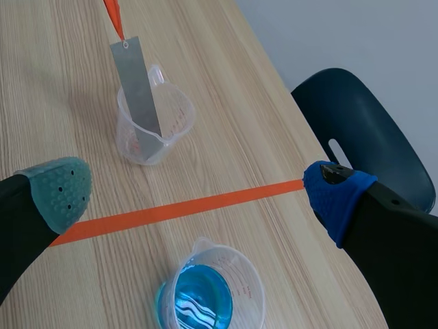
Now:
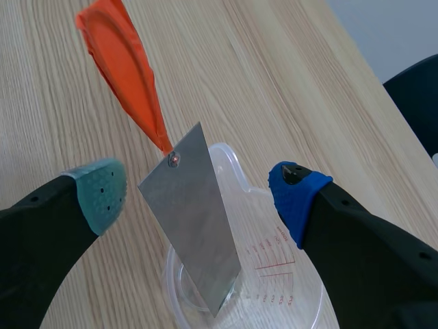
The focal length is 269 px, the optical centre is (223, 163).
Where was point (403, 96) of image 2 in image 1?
[305, 96]
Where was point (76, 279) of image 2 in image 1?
[70, 128]
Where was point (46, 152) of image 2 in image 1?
[58, 71]
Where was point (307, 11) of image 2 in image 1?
[236, 33]
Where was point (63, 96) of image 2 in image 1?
[71, 48]
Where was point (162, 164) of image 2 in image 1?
[120, 44]
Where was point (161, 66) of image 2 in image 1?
hidden
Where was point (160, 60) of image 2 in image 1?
hidden
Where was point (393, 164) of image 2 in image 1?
[281, 124]
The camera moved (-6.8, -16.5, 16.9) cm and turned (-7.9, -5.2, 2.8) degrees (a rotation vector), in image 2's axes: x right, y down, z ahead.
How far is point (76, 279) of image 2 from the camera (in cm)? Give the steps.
In image 1: (70, 128)
Lens distortion: small
Corrected for the turn = (70, 128) rotated by (7.9, 5.2, -2.8) degrees = (95, 99)
Disparity in y = 99 - 279 = -180 px
Pixels from centre = 99 - 163 = -64 px
Depth = (focal length × move down - pixels from centre × move ahead) / disparity = (269 × (-16.5) - (-64) × 16.9) / (-180) = (-4438.5 - (-1081.6)) / (-180) = -3356.9 / (-180) = 18.6 cm
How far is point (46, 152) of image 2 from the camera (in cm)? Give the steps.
In image 1: (58, 71)
Lens distortion: small
Corrected for the turn = (58, 71) rotated by (7.9, 5.2, -2.8) degrees = (77, 41)
Disparity in y = 41 - 152 = -111 px
Pixels from centre = 41 - 163 = -122 px
Depth = (focal length × move down - pixels from centre × move ahead) / disparity = (269 × (-16.5) - (-122) × 16.9) / (-111) = (-4438.5 - (-2061.8)) / (-111) = -2376.7 / (-111) = 21.4 cm
